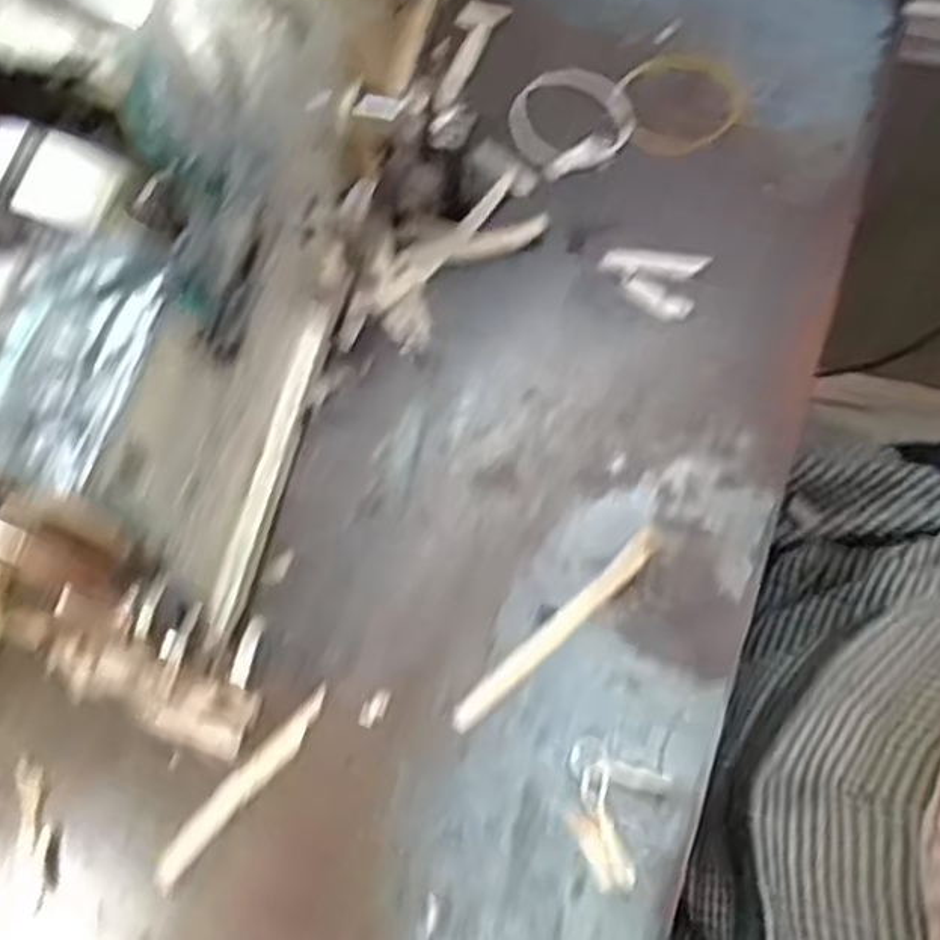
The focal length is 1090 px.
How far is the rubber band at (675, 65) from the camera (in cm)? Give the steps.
Edges: (622, 91), (745, 91)
Real size ≈ 5.5 cm
Apparent size = 745 − 622 = 123 px
Depth = focal length × real size ÷ apparent size = 1090 × 5.5 ÷ 123 = 48.7 cm
